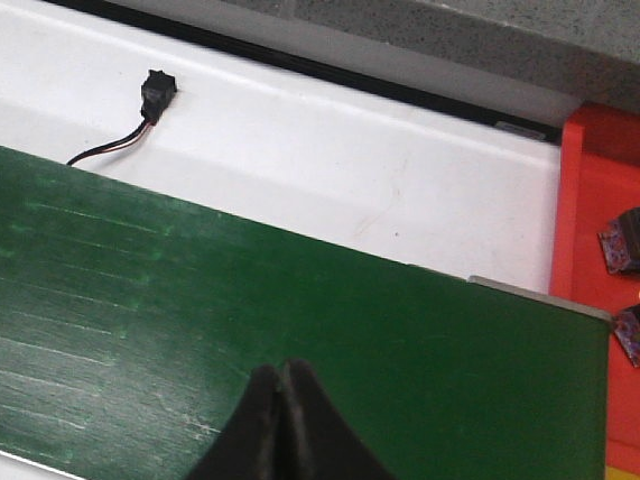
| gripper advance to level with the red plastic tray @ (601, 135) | 30.1 cm. |
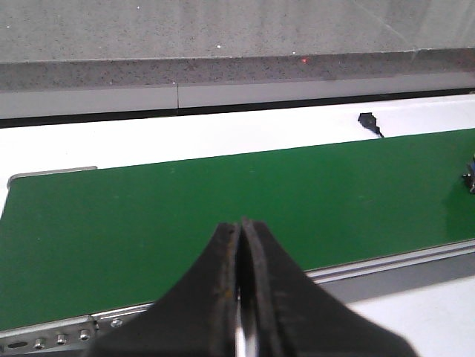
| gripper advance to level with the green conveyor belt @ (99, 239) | 16.9 cm. |
